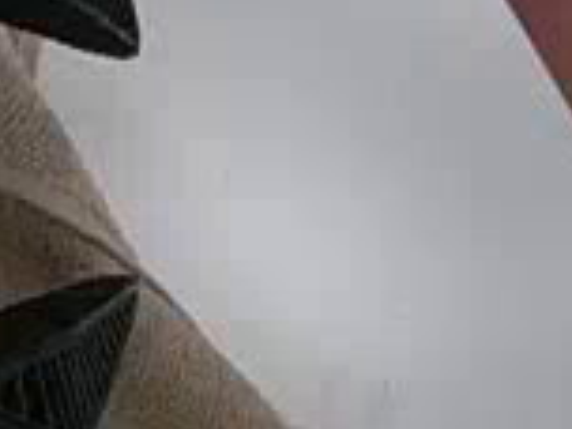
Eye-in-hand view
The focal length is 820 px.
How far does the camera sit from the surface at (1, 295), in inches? 9.4
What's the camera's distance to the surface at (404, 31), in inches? 16.8
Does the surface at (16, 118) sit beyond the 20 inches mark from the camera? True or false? False
